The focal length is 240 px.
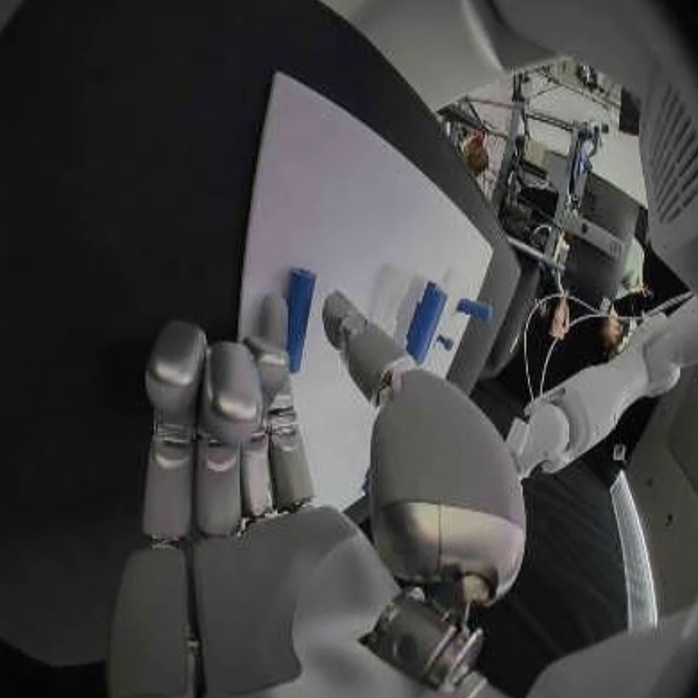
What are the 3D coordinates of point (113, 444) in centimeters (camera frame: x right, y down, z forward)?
(-14.1, 4.5, 9.5)

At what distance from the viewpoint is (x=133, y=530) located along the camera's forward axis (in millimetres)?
118

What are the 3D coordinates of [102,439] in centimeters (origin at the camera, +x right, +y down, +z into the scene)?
(-14.4, 4.1, 8.9)

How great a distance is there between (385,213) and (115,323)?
0.18 metres

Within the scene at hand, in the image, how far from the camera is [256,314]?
12.9cm

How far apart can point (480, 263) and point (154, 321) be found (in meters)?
0.39

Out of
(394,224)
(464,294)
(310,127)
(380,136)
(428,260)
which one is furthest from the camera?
(464,294)

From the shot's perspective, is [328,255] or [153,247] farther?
[328,255]

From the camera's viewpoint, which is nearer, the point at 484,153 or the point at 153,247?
the point at 153,247

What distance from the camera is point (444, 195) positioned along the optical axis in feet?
0.68

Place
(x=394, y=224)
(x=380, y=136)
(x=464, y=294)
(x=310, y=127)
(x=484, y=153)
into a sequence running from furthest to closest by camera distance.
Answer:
(x=484, y=153) → (x=464, y=294) → (x=394, y=224) → (x=380, y=136) → (x=310, y=127)

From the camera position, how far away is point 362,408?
10.01 inches

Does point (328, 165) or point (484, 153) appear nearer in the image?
point (328, 165)

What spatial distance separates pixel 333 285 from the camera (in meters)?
0.16

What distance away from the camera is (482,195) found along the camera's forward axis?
26.4 centimetres

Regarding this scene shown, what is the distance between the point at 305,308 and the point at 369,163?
0.285 feet

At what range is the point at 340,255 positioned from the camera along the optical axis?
154 millimetres

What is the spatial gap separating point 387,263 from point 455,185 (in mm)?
116

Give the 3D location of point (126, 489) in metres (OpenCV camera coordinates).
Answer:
(-0.152, 0.077, 0.107)

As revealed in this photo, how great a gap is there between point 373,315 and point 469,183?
0.575 feet

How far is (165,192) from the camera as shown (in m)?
0.08

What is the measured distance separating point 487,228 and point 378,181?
25.1 centimetres

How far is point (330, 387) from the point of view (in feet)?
0.66
